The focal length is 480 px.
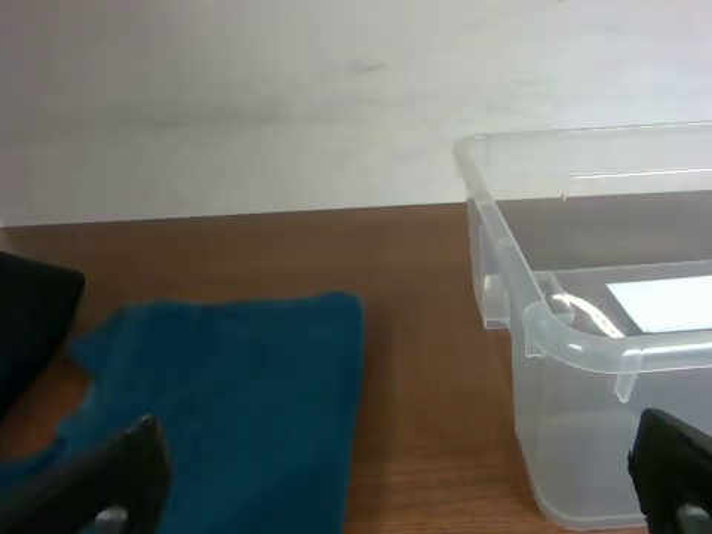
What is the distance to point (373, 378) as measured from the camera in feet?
1.167

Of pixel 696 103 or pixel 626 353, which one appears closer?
pixel 626 353

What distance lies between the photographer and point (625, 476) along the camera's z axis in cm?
21.8

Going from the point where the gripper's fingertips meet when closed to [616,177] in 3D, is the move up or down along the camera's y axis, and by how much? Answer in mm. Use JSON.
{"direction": "up", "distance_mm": 111}

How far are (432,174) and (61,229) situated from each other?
49.4 centimetres

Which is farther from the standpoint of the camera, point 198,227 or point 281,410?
point 198,227

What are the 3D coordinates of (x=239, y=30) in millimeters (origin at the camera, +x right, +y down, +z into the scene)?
(-127, -261, 545)

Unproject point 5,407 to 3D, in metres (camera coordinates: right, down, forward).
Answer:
(-0.244, 0.098, 0.361)

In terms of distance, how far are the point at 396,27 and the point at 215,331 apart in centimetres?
38.2

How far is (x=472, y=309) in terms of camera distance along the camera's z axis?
418mm

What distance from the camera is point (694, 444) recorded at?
71 mm

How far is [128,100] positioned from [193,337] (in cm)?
37.9

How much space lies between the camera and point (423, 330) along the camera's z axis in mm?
400

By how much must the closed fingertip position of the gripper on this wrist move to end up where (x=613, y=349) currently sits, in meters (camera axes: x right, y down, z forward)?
(0.084, -0.004, 0.070)

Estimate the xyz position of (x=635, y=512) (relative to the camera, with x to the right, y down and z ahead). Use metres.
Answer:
(0.145, 0.128, 0.235)

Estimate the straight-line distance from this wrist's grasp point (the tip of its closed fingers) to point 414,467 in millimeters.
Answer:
211

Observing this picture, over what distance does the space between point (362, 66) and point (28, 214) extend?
48.7 centimetres

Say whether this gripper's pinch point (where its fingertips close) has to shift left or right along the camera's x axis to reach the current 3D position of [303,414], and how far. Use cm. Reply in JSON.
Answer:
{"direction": "left", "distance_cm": 3.9}

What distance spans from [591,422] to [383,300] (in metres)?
0.261

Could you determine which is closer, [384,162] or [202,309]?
[202,309]

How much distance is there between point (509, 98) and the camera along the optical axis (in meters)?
0.553

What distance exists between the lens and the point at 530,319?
185 mm

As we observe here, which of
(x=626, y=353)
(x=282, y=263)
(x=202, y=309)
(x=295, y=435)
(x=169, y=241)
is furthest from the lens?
(x=169, y=241)

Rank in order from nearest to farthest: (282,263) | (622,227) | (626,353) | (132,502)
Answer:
(132,502)
(626,353)
(622,227)
(282,263)

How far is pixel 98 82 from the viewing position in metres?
0.588

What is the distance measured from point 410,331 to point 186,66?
0.407 m

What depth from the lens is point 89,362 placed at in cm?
36.2
